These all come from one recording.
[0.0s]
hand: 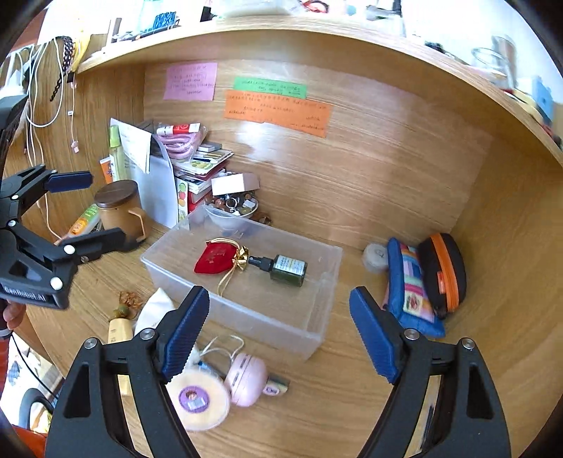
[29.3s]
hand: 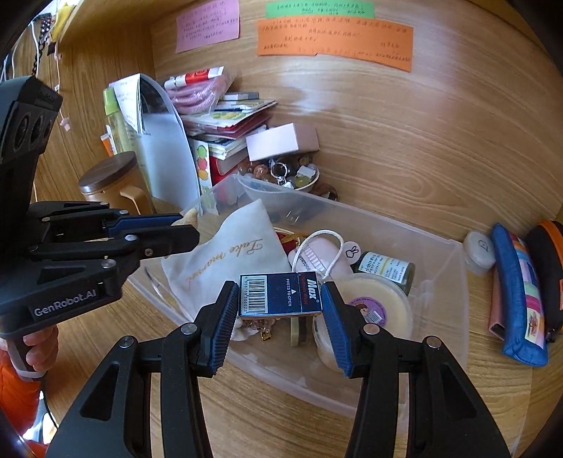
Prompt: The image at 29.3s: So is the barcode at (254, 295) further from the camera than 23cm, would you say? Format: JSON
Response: {"value": false}

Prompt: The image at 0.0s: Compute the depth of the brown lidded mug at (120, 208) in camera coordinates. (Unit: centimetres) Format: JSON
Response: {"value_cm": 29.3}

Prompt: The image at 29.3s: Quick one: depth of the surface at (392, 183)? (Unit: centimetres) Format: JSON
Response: {"value_cm": 27.3}

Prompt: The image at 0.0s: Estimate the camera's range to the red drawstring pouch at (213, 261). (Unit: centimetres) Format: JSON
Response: {"value_cm": 34.8}

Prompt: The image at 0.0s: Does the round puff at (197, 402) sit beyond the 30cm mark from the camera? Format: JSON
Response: {"value": false}

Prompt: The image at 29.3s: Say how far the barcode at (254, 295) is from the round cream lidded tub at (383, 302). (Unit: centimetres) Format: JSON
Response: {"value_cm": 8.5}

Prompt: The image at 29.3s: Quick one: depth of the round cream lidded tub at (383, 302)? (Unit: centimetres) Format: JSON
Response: {"value_cm": 12.9}

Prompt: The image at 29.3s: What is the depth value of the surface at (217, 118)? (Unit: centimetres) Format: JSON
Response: {"value_cm": 22.4}

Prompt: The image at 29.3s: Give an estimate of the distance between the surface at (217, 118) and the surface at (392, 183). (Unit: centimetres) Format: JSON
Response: {"value_cm": 24.7}

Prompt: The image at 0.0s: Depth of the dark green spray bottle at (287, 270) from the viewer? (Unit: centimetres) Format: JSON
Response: {"value_cm": 33.3}

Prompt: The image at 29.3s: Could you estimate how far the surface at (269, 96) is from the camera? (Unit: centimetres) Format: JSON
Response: {"value_cm": 27.7}

